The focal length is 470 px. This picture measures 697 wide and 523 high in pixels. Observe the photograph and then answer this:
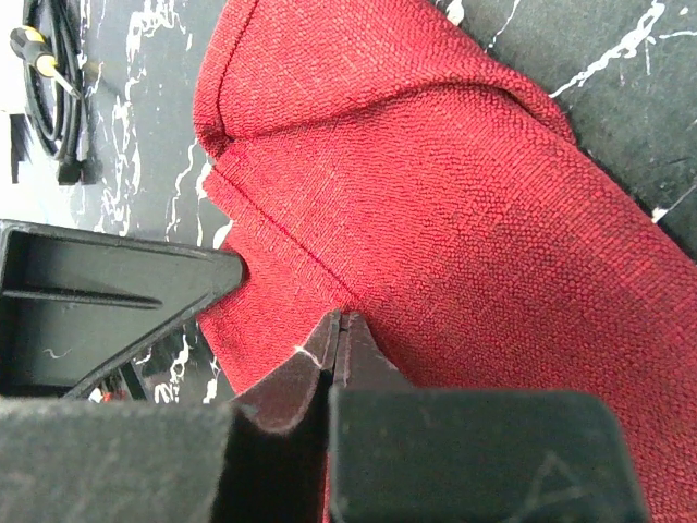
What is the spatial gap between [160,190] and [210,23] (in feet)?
0.331

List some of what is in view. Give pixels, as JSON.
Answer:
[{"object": "cable", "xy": [76, 113]}]

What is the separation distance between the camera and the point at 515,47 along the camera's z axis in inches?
4.25

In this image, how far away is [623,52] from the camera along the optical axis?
9.2 centimetres

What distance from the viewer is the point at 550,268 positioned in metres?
0.102

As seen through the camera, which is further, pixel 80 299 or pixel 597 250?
pixel 80 299

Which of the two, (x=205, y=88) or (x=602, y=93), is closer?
(x=602, y=93)

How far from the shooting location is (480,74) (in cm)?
10.3

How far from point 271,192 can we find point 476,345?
0.090 m

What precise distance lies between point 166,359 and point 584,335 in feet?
0.875

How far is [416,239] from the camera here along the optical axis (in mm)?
129

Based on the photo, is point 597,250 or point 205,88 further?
point 205,88

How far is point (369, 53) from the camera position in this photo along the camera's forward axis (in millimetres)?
116

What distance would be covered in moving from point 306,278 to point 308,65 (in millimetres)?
68

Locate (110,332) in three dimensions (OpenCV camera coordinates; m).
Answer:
(-0.088, 0.026, 0.177)

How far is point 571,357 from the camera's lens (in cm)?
10.3

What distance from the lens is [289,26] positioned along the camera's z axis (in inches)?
5.19

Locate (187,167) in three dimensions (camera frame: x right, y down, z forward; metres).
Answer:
(-0.080, -0.047, 0.239)
